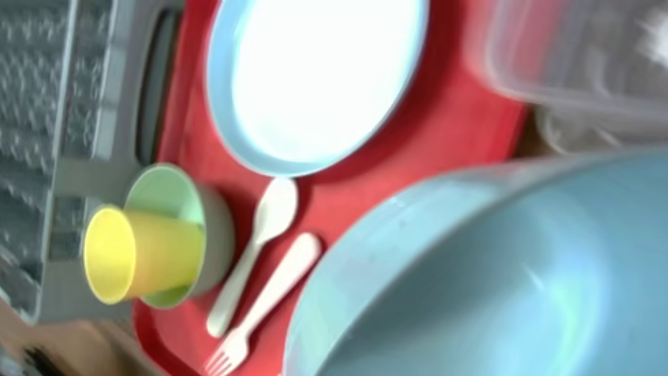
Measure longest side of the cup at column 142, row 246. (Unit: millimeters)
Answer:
97 millimeters
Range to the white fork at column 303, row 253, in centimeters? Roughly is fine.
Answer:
32 centimeters
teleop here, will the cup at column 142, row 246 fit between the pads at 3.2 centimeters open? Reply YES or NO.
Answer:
NO
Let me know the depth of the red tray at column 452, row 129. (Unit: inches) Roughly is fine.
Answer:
10 inches
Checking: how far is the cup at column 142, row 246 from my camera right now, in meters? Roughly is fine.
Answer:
0.33 meters
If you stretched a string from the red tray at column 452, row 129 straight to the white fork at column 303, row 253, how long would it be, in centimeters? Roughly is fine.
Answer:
13 centimeters
